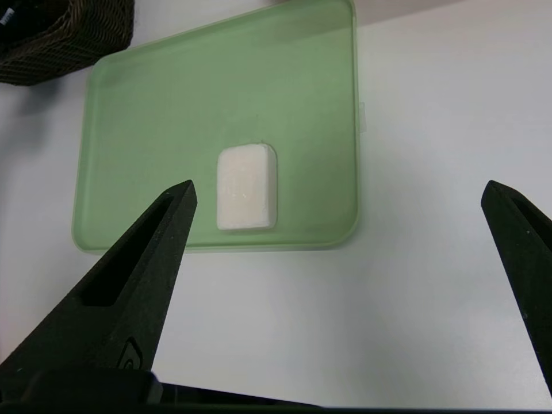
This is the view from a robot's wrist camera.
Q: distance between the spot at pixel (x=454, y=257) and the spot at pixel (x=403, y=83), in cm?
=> 16.9 cm
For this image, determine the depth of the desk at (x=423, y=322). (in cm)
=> 30.3 cm
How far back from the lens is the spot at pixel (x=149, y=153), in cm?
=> 47.9 cm
